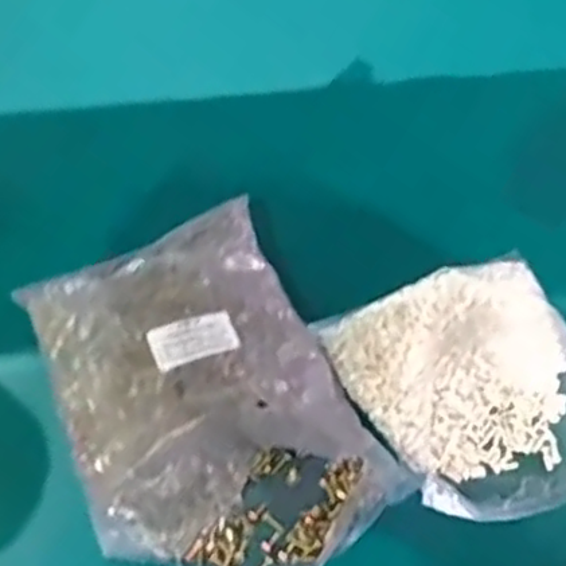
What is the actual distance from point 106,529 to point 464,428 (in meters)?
0.22

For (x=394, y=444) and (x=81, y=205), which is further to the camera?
(x=81, y=205)

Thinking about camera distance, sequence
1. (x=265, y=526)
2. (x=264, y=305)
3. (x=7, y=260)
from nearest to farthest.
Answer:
1. (x=265, y=526)
2. (x=264, y=305)
3. (x=7, y=260)

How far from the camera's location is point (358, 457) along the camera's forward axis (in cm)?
50.9

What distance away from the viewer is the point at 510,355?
56.9 cm

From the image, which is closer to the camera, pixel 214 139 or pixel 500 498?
pixel 500 498

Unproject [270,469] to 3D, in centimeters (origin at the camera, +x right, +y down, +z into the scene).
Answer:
(-0.7, 11.1, 52.7)

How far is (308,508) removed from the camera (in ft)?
1.68

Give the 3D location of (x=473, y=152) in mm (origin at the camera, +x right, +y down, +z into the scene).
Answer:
(163, -111, 729)

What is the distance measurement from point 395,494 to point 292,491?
61 millimetres

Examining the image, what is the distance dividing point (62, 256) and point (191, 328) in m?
0.17

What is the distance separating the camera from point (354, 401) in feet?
1.81

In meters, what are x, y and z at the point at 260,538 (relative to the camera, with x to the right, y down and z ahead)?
(-0.012, 0.143, 0.500)

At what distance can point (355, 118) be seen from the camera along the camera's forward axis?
2.397 feet

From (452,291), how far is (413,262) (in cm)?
9.4

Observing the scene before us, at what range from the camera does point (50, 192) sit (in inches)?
26.86

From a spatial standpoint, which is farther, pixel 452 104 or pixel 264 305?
pixel 452 104

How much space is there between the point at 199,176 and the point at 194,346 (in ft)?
0.63

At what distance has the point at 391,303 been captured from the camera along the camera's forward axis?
590 mm

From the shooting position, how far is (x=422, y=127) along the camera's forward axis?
0.74m

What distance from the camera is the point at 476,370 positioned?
56.1 cm

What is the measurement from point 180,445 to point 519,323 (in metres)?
0.23

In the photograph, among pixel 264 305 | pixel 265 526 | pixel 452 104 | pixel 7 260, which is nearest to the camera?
pixel 265 526
